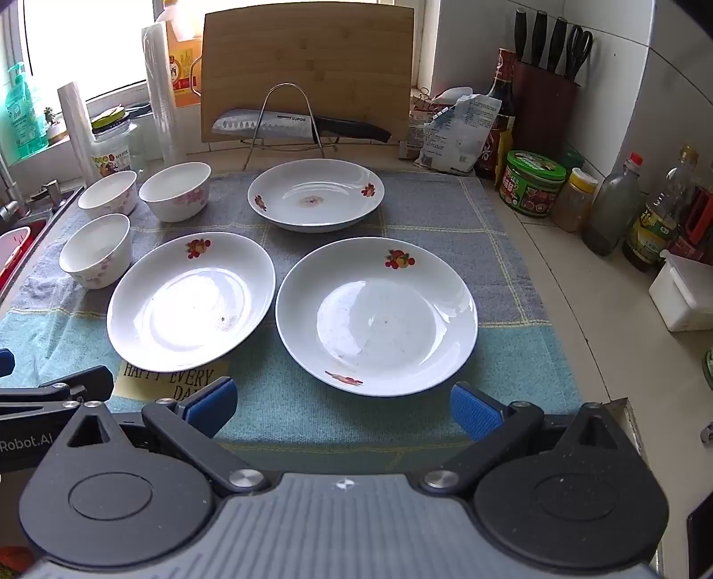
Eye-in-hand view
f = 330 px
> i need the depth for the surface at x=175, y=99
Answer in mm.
455 millimeters
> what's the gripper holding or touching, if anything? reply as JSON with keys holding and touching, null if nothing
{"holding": null, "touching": null}
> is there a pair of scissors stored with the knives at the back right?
Yes, there is.
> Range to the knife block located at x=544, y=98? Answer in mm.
407 millimeters
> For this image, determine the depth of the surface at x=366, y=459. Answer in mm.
230 millimeters
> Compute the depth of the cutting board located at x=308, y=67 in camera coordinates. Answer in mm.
430 millimeters
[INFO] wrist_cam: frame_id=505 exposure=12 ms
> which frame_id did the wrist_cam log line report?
frame_id 505
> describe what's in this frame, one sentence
A gripper is over a kitchen counter where white floral plates and bowls sit on a blue-grey cloth, with a wooden board, knives, bottles and jars around the edges.
